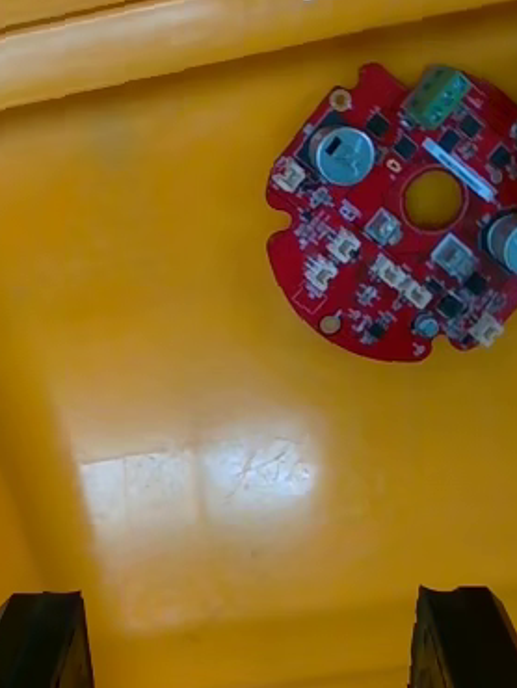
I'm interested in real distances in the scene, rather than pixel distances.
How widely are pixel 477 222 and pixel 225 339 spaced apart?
91mm

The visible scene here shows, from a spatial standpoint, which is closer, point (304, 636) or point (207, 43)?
point (207, 43)

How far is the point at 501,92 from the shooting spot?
0.211m

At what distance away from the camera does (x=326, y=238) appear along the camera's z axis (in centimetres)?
22.2

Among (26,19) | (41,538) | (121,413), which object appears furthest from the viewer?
(41,538)

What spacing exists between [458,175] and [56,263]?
0.431ft

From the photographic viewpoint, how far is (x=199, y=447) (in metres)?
0.276

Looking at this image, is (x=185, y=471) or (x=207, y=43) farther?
(x=185, y=471)

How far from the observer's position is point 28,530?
296 mm

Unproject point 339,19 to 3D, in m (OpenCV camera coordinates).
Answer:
(0.017, -0.067, 0.145)

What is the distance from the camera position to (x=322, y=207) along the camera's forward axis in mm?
219

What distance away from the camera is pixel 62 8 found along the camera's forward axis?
14.5 centimetres

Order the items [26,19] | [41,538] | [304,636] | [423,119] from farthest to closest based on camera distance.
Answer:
[304,636], [41,538], [423,119], [26,19]

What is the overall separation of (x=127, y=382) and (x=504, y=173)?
145mm

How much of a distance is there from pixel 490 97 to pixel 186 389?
140 mm

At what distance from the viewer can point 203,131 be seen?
219 millimetres

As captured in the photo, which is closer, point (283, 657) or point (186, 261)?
point (186, 261)

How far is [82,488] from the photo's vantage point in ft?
0.937

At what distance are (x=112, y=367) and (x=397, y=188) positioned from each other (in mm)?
116

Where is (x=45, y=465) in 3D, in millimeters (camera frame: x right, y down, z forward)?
(-80, 45, 281)

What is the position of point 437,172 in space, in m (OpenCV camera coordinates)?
(0.055, -0.053, 0.221)

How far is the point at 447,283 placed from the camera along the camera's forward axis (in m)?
0.230

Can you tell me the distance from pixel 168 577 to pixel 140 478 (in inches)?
2.00
